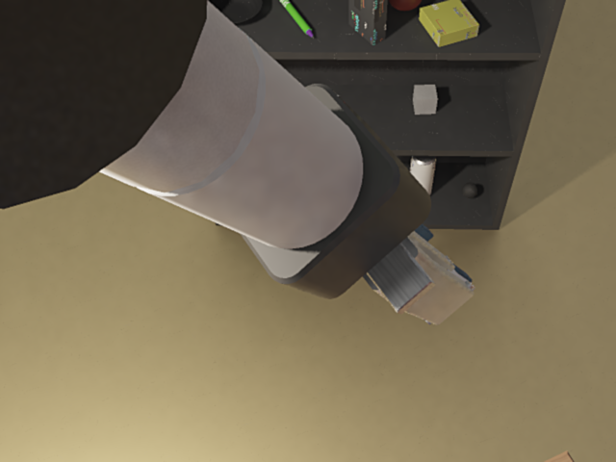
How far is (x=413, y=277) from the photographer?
270 millimetres

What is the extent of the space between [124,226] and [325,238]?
1579mm

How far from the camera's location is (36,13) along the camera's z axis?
112 millimetres

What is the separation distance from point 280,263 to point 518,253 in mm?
1508

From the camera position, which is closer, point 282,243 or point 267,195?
point 267,195

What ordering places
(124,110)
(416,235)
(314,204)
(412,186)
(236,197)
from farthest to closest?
(416,235) → (412,186) → (314,204) → (236,197) → (124,110)

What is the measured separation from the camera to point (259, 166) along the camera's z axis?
0.192 meters

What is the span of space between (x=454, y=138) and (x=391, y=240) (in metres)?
1.304

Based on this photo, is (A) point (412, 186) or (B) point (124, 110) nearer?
(B) point (124, 110)

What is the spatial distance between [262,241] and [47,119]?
12.0 cm

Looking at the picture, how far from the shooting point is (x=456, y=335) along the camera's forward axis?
1.569m

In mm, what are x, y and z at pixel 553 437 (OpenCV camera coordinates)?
(468, 393, 1436)

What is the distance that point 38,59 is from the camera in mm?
117

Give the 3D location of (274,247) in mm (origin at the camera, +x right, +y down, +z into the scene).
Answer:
(-11, 6, 253)

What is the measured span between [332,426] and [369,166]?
1284mm

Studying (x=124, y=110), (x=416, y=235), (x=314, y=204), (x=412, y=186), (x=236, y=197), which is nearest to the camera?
(x=124, y=110)

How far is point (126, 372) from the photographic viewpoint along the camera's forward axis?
1.548 m

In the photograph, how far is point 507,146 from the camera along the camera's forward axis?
4.954 ft

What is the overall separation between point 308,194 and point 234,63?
0.179 feet

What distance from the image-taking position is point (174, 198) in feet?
0.635

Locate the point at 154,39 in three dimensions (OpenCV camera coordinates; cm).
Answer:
(-2.7, -3.4, 13.3)

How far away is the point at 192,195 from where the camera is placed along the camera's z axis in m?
0.191

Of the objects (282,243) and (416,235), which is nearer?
(282,243)
